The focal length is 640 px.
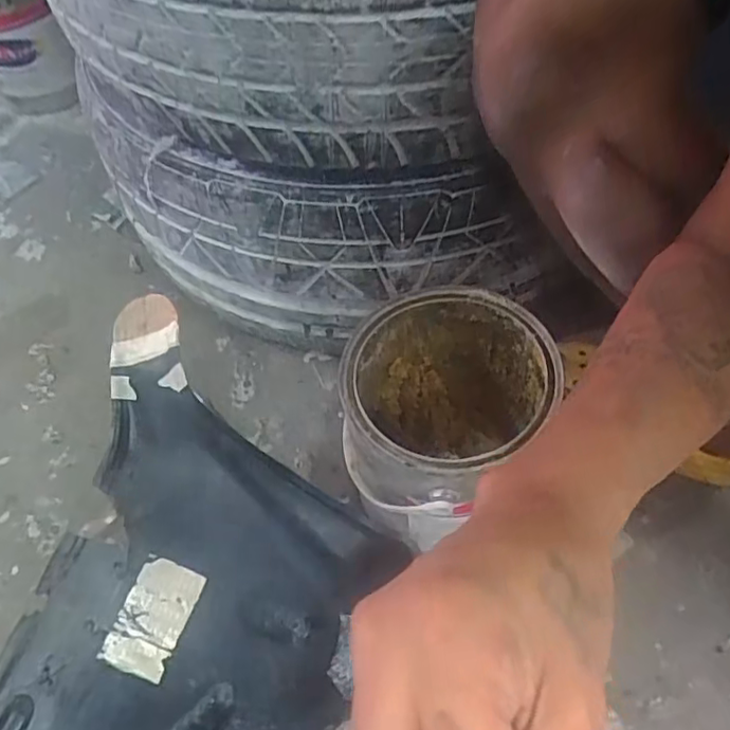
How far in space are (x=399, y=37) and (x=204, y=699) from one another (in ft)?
1.59

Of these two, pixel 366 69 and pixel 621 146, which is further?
pixel 366 69

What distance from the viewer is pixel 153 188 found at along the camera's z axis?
577mm

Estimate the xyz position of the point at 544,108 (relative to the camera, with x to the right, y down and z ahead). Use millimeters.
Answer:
(99, -142, 353)

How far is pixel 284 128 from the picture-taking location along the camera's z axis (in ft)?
1.52

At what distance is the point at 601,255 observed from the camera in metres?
0.40

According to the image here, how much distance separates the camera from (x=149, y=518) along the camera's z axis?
0.49m

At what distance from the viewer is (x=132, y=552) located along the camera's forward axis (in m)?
0.48

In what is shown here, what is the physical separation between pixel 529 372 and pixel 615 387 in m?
0.27

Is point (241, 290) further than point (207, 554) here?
Yes

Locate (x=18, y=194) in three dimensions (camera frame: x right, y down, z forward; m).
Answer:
(-0.487, -0.240, 0.898)

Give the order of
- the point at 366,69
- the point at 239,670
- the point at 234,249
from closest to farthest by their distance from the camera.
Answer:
the point at 366,69 → the point at 239,670 → the point at 234,249

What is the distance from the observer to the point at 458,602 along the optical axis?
160 millimetres

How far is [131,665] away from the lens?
457 mm

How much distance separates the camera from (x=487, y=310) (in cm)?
51.5

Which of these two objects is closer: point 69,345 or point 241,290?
point 241,290

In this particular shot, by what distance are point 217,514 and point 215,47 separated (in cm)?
34.4

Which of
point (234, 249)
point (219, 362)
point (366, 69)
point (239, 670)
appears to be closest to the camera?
point (366, 69)

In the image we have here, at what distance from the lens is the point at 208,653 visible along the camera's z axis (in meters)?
0.49

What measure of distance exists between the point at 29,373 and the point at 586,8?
0.67 meters

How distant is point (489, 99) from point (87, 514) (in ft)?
1.73

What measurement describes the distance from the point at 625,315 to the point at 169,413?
1.098 feet

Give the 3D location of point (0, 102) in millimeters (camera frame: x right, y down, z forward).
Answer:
(-561, -404, 983)
